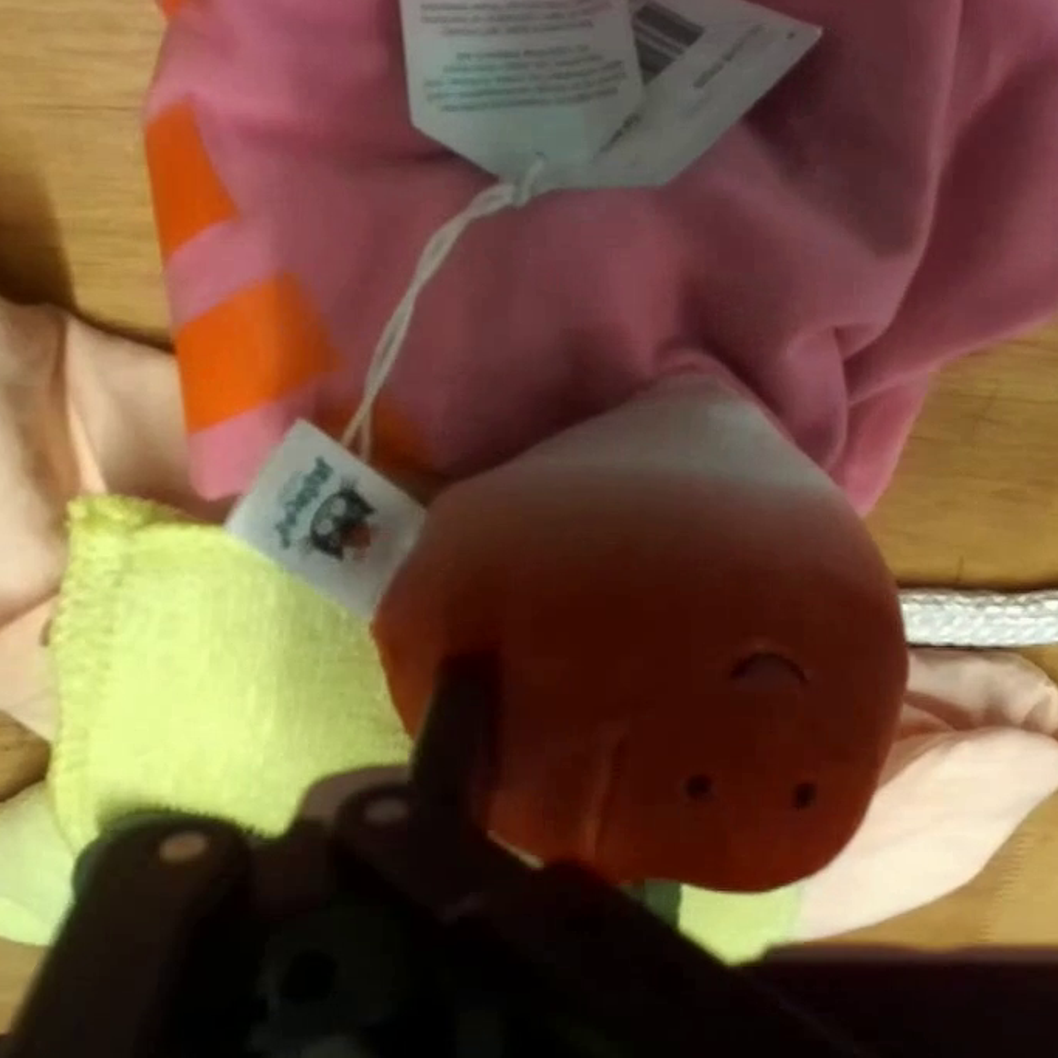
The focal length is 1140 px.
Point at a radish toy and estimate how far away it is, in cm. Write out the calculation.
Location: (659, 609)
Edges: (547, 443), (763, 889)
Span in pixels = √((763 - 547)² + (889 - 443)²) = 496 px
Actual span ≈ 6.7 cm
Depth = focal length × actual span / span in pixels = 1140 × 6.7 / 496 = 15.4 cm
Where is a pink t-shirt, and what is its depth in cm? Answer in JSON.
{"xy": [1016, 163], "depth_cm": 18.7}
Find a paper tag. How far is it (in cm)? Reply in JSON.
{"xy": [519, 90], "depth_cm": 16.1}
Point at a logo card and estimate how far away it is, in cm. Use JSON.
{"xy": [327, 516], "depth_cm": 15.8}
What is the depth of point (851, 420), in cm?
22.1
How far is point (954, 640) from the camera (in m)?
0.282
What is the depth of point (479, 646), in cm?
14.8
